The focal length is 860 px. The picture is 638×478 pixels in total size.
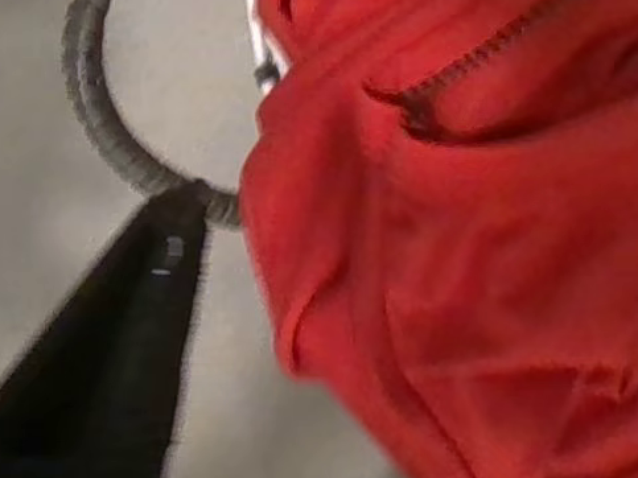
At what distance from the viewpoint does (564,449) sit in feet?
0.769

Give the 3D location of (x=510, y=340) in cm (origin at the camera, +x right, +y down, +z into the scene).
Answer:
(4.8, 2.5, 21.2)

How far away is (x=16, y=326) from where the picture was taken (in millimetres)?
904

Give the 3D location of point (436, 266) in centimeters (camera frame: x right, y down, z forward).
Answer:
(2.9, 0.6, 21.0)

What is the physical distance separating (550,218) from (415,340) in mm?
48

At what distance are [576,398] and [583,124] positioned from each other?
0.076 meters

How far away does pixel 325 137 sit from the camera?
0.752ft

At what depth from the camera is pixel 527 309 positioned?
0.209 m

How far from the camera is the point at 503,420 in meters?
0.228

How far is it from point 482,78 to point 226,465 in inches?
26.30

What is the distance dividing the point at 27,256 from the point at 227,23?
0.334m

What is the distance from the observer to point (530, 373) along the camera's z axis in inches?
8.81

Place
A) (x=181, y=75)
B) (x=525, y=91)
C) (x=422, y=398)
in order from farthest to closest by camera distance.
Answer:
(x=181, y=75), (x=422, y=398), (x=525, y=91)

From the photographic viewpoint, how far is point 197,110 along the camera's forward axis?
0.754 meters

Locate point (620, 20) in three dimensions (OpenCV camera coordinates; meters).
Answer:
(0.067, -0.049, 0.189)

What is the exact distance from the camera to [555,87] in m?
0.197

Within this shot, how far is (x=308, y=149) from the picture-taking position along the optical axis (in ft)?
0.769

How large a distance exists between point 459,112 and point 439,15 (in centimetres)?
2.3

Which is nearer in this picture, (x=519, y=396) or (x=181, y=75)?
(x=519, y=396)

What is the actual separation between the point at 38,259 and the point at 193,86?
0.260 meters

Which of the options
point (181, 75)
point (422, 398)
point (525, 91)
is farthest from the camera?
point (181, 75)

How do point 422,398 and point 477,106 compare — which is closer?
point 477,106
